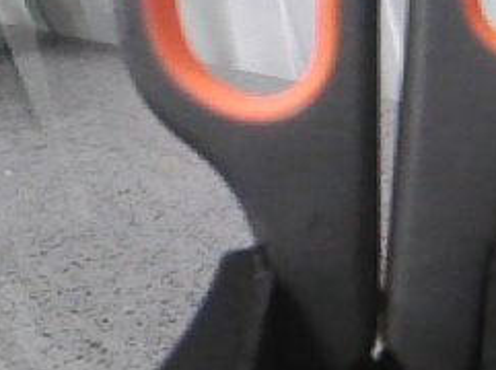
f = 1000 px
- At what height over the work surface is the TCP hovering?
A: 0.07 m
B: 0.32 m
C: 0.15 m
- C
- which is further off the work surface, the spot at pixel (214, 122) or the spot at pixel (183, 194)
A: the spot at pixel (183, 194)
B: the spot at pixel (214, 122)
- B
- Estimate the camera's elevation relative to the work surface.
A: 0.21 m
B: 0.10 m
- A
